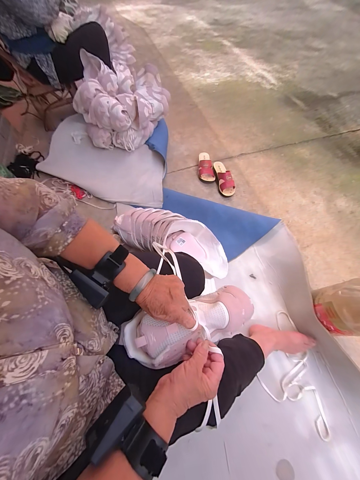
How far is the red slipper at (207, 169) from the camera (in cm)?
105.0
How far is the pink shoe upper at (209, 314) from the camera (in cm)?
35.2
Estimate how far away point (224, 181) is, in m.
0.951
